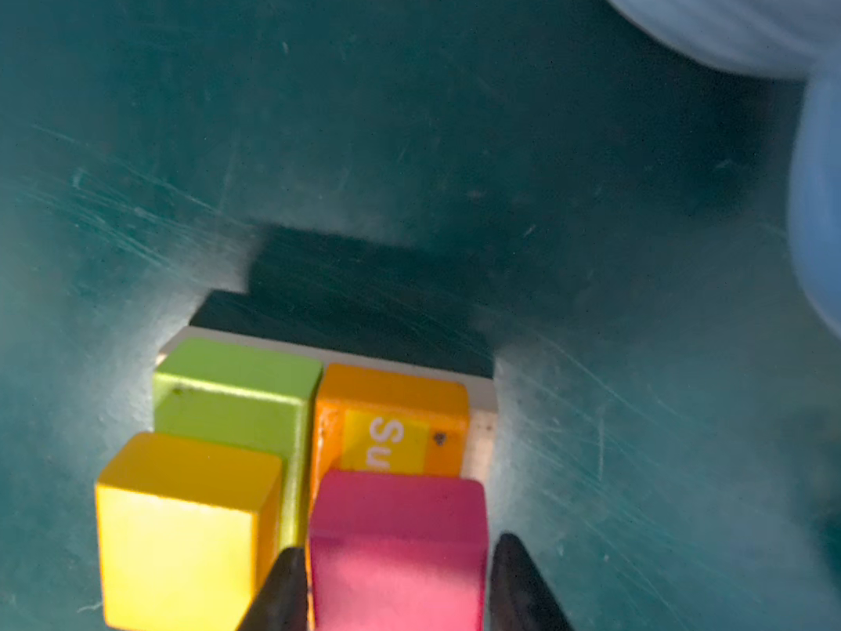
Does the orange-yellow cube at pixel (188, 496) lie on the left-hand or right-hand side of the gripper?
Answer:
Left
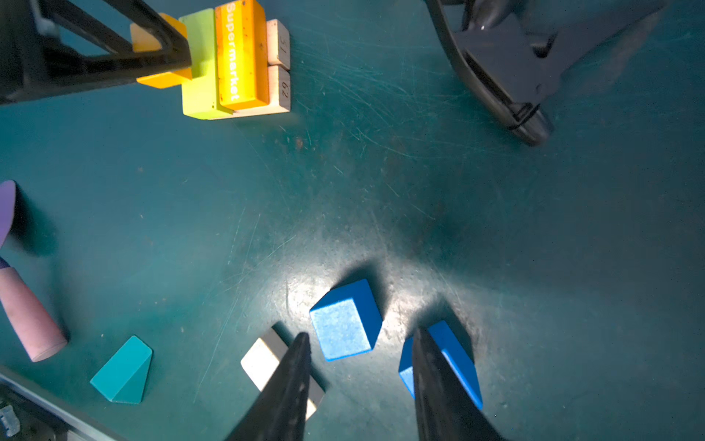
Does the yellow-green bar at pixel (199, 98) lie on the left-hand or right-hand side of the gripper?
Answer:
Left
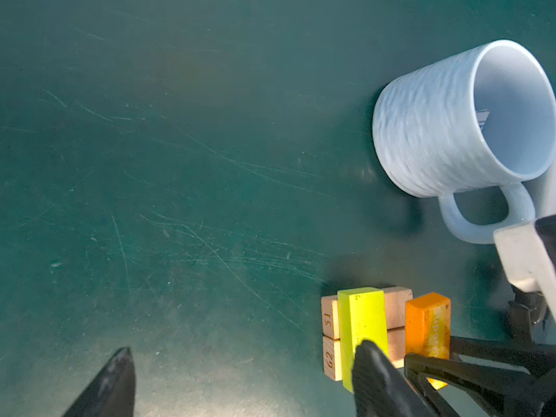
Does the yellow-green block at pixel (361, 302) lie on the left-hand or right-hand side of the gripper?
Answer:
Right
